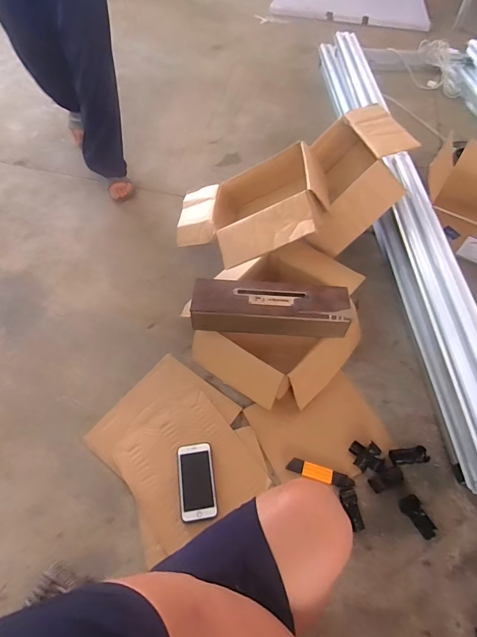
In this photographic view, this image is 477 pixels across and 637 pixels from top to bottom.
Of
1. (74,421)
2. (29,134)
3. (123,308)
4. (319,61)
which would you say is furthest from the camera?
(319,61)

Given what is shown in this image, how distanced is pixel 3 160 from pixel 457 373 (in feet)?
5.868

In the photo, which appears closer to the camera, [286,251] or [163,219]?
[286,251]

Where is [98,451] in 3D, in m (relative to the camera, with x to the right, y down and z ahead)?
(-0.323, 0.306, 0.816)

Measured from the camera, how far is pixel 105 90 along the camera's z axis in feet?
3.890

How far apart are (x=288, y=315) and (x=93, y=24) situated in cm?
107.3

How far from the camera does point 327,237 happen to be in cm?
110.0

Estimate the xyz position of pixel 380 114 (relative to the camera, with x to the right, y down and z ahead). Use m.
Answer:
(0.488, -0.698, 1.211)

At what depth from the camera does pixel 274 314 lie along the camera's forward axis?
2.696 ft

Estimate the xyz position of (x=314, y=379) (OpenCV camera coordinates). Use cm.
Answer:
(18.8, 15.2, 87.6)

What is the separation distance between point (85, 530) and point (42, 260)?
804mm

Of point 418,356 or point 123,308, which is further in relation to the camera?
point 123,308

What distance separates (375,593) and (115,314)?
0.908 meters

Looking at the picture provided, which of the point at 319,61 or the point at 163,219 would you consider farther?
the point at 319,61

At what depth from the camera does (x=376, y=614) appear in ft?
2.175

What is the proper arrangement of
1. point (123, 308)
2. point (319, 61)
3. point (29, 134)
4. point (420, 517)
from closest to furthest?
point (420, 517) < point (123, 308) < point (29, 134) < point (319, 61)

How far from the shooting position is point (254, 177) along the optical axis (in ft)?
4.082

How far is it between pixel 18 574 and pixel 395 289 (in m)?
1.183

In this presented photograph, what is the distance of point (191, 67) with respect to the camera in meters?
2.103

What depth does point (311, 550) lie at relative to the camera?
1.215 feet

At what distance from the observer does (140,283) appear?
3.680 ft

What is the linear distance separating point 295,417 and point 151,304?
53.5cm

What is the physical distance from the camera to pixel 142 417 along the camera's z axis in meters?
0.861
